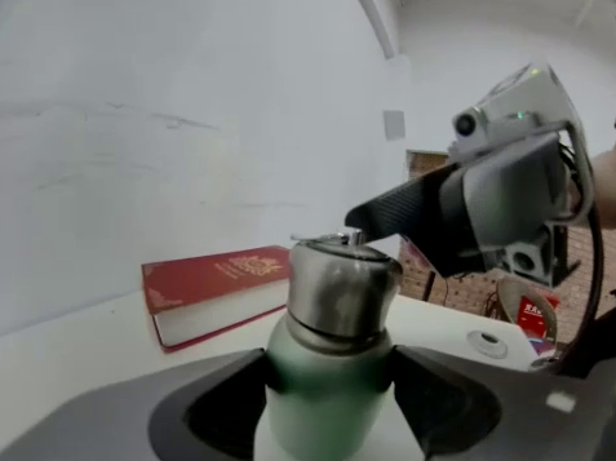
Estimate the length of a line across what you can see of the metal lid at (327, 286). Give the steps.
True size ≈ 5.0 cm
Opposite edges: (291, 281), (392, 295)
Size in pixels = sqrt((392 - 291)^2 + (295 - 281)^2) = 102 px
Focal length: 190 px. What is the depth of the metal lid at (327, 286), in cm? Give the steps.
Distance from the camera = focal length * true size / size in pixels = 190 * 5.0 / 102 = 9.3 cm
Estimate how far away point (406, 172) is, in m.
1.419
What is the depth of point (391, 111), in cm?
115.0
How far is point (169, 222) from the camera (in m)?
0.282
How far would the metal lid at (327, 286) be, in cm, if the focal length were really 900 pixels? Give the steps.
Distance from the camera = focal length * true size / size in pixels = 900 * 5.0 / 102 = 44.1 cm
